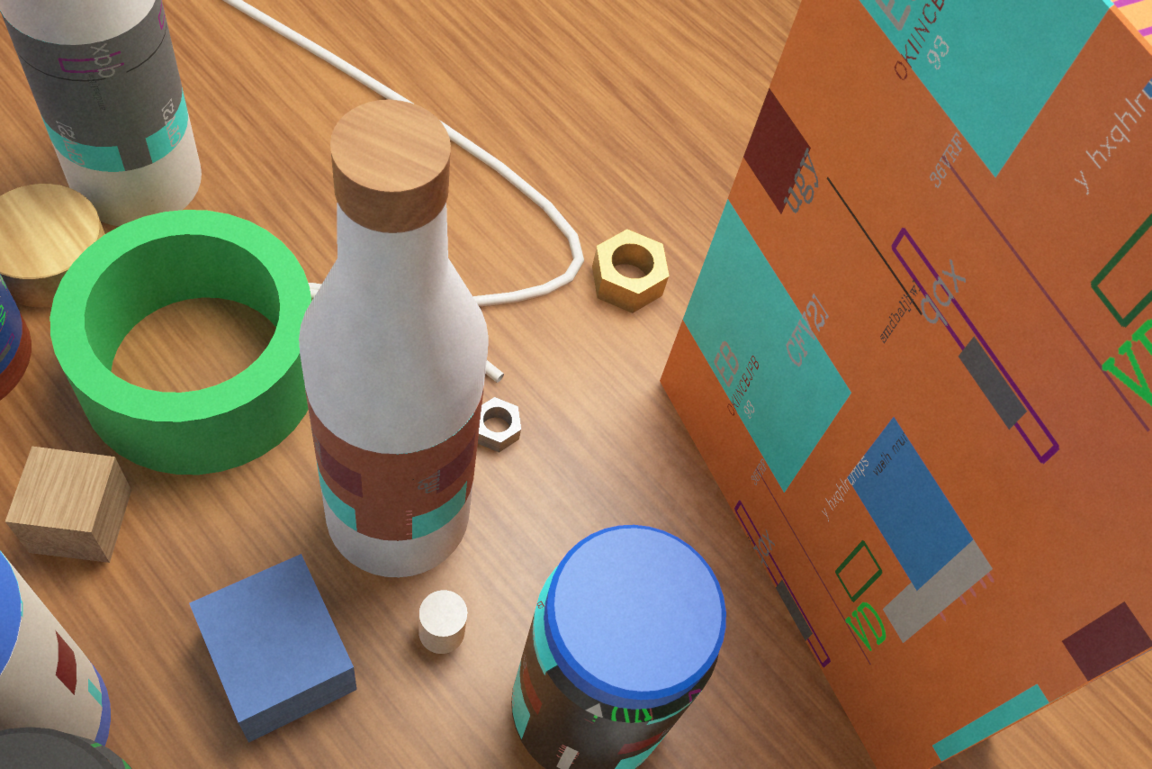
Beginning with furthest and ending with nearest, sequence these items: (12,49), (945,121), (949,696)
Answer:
(12,49) → (949,696) → (945,121)

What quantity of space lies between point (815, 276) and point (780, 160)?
0.040 meters

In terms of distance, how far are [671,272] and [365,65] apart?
197 mm

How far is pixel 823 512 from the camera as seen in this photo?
0.437 meters

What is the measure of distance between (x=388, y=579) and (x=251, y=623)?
0.064 metres

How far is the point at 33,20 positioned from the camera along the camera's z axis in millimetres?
440

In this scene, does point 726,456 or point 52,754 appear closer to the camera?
point 52,754

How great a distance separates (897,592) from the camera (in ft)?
1.333

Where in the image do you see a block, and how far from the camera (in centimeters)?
(274,646), 43.0 centimeters

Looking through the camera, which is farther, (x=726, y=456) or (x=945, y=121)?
(x=726, y=456)

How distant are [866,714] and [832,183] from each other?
21.7 centimetres

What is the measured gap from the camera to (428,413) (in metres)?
0.364

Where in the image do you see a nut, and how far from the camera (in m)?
(507, 415), 0.518 m

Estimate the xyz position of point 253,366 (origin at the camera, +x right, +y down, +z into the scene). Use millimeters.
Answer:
(-128, -7, 466)

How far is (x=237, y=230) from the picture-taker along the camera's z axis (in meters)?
0.497

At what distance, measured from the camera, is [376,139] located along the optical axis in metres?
0.296

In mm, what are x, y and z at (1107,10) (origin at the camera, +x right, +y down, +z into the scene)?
(112, -79, 248)

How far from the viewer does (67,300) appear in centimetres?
47.1

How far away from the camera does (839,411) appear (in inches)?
15.86
